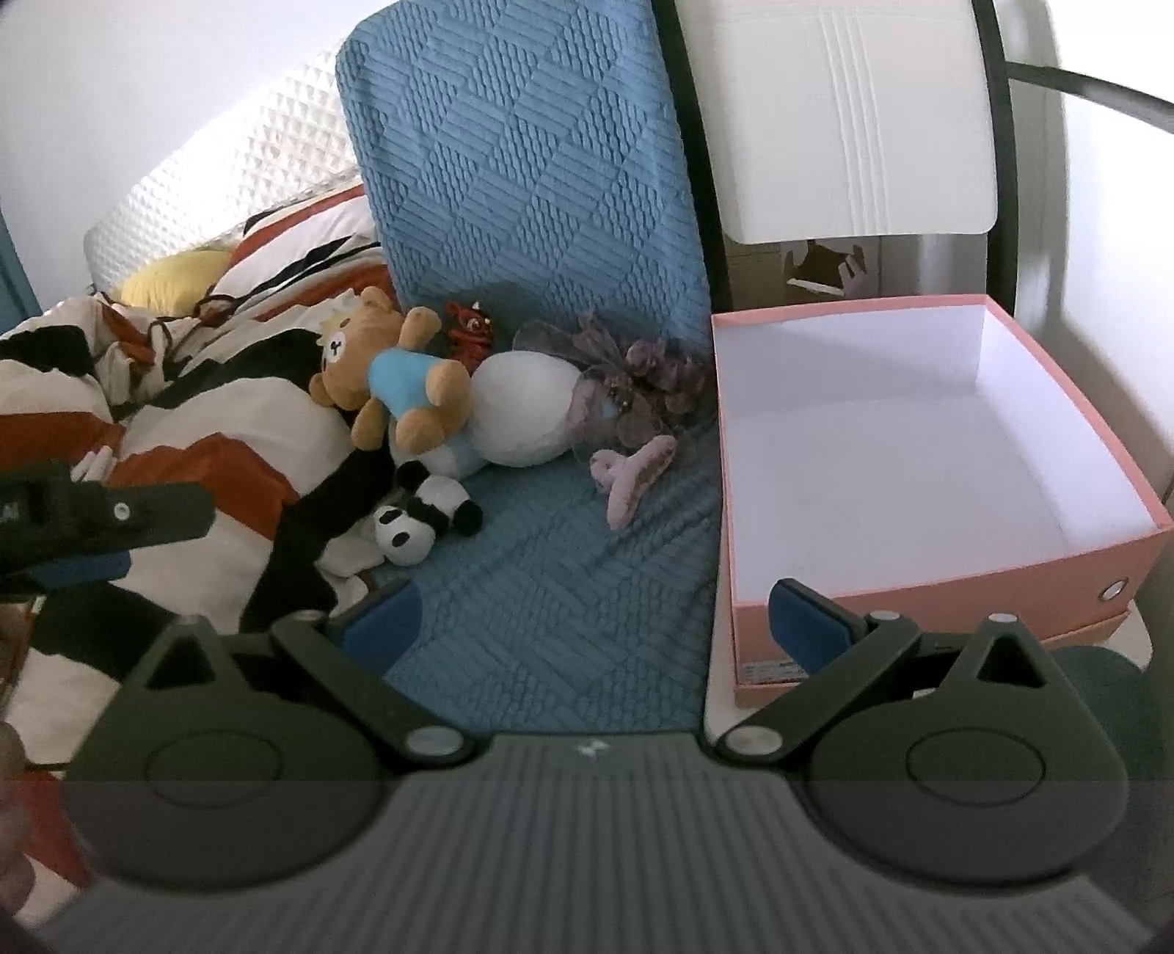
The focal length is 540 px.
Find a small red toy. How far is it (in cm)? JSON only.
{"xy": [470, 335], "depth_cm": 50.6}
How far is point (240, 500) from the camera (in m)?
0.381
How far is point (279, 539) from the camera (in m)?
0.390
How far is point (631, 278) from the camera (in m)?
0.483
